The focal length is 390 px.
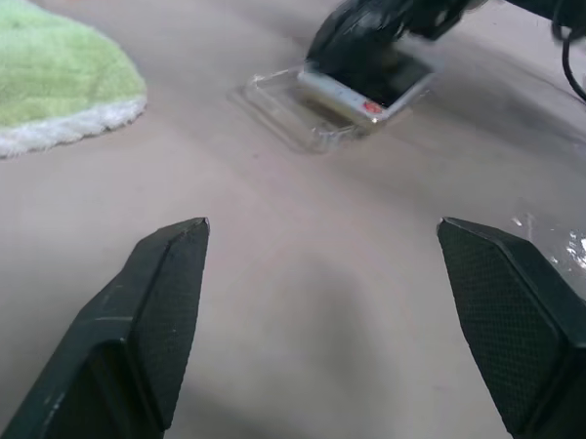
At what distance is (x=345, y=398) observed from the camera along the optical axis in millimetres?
110

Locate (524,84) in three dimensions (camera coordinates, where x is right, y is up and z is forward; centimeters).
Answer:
(19.1, 11.2, 31.6)

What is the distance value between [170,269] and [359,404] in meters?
0.071

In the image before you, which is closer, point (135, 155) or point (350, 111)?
point (135, 155)

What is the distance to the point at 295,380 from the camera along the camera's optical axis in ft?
0.362

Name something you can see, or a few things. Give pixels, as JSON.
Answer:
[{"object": "clear plastic phone case", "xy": [279, 99]}]

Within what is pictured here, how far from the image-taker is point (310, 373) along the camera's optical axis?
11.3cm

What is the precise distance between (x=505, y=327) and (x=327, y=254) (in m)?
0.081

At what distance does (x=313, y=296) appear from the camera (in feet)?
0.438

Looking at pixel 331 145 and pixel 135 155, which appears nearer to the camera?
pixel 135 155

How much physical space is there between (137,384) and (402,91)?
21.6 cm

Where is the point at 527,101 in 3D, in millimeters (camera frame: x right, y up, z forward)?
(181, 91, 295)

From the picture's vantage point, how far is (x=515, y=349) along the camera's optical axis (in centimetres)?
6.9

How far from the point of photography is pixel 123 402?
6.1 centimetres

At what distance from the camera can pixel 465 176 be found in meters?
0.208

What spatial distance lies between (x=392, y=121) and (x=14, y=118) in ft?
0.615

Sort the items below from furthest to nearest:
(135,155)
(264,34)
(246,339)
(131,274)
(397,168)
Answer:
(264,34) → (397,168) → (135,155) → (246,339) → (131,274)

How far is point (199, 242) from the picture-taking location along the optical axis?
0.095m
